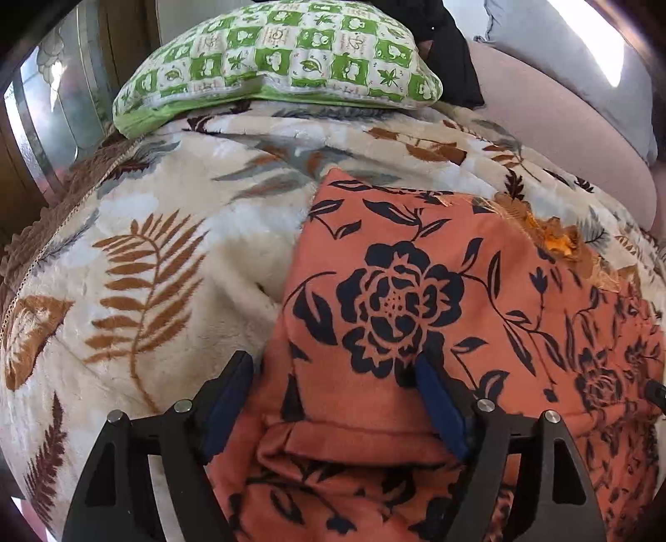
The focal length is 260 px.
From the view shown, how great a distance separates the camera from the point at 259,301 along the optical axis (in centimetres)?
13.9

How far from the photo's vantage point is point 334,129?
0.232 m

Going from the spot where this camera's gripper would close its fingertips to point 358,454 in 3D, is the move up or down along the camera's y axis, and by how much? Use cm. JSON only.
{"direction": "down", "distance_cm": 3.4}

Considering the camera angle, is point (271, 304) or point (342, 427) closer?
point (342, 427)

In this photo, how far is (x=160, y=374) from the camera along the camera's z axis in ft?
0.369

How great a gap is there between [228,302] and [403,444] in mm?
118

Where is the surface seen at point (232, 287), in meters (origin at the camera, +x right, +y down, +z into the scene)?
(-0.059, 0.000, 0.143)

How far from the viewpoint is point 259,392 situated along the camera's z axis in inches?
4.18

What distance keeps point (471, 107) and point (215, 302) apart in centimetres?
46.7

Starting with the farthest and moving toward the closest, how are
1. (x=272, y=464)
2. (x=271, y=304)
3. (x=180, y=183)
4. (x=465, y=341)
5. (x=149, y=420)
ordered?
(x=180, y=183), (x=271, y=304), (x=465, y=341), (x=272, y=464), (x=149, y=420)

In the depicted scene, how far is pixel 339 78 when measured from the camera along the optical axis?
0.236 m

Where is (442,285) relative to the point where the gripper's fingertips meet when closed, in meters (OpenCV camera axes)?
(0.061, -0.035, 0.000)

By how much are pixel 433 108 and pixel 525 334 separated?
15.21 inches

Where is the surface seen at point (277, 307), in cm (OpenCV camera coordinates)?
(-3.0, 1.1, 13.9)

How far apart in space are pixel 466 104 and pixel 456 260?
0.364 m

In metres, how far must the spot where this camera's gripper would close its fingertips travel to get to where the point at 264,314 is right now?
0.042

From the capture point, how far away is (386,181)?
22.3cm

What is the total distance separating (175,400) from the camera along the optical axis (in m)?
0.106

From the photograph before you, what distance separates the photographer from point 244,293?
5.57 inches

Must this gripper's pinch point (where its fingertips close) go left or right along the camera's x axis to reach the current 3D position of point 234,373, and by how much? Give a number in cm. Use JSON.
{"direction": "left", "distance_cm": 3.7}

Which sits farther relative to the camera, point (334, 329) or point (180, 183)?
point (180, 183)

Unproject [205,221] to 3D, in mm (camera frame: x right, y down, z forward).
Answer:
(-101, -52, 181)

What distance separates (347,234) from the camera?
0.488 ft

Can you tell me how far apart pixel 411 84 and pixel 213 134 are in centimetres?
25.9

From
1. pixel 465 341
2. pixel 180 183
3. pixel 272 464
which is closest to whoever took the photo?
pixel 272 464

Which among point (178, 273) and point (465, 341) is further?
point (178, 273)

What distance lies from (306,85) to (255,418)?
0.345 m
